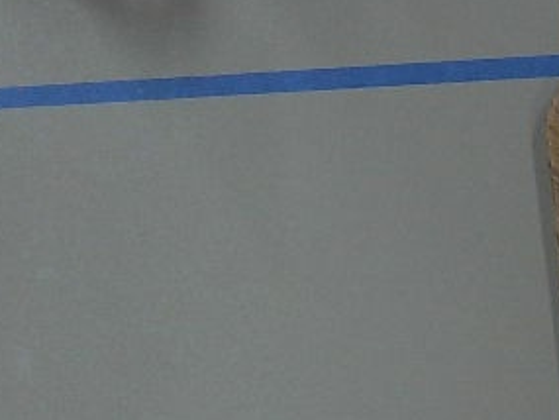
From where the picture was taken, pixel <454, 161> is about 16.0 inches away.
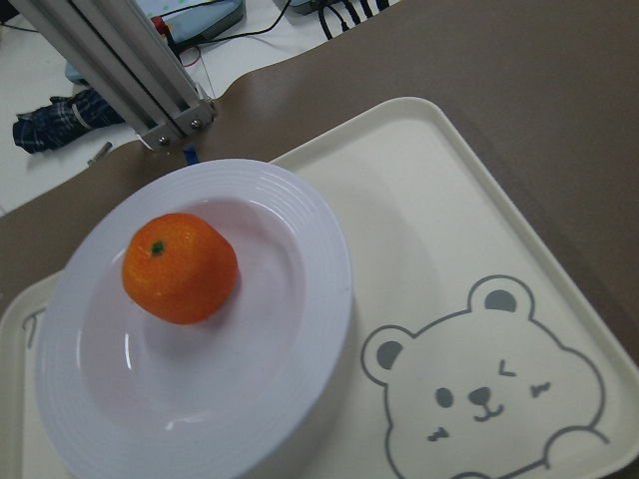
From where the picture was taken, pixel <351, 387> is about 10.6 inches away.
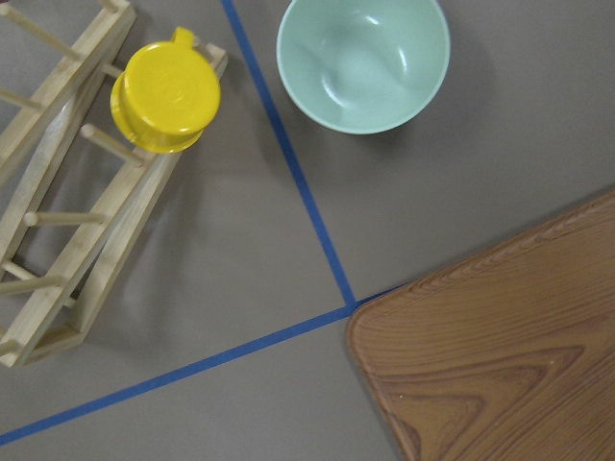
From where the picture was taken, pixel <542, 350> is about 15.0 inches away.
